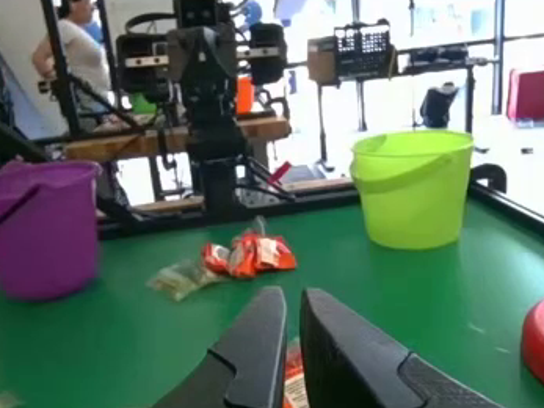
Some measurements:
- Tell me how far it is between point [312, 196] and point [300, 61].
1: 1.6 m
2: 4.1 m
3: 2.6 m
- 2
- Tell me the distance from the camera to point [312, 196].
1: 0.8 m
2: 0.2 m
3: 1.6 m
4: 0.4 m
- 1
- What depth would a depth sensor at the camera report for point [317, 0]?
1: 2.5 m
2: 4.6 m
- 2
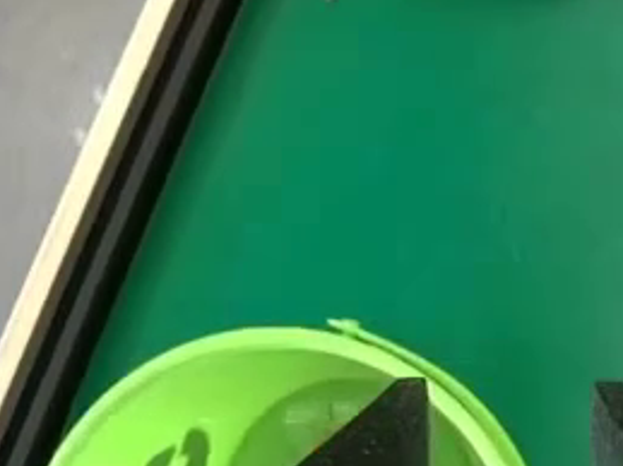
- Tell me how far it is between point [352, 308] and point [22, 54].
1: 2.1 m
2: 1.2 m
3: 0.6 m
4: 4.0 m
- 2
- Tell me the distance from the camera to point [467, 239].
1: 0.2 m
2: 0.3 m
- 2
- What depth would a depth sensor at the camera report for point [602, 75]? Roughly is fine.
- 0.3 m
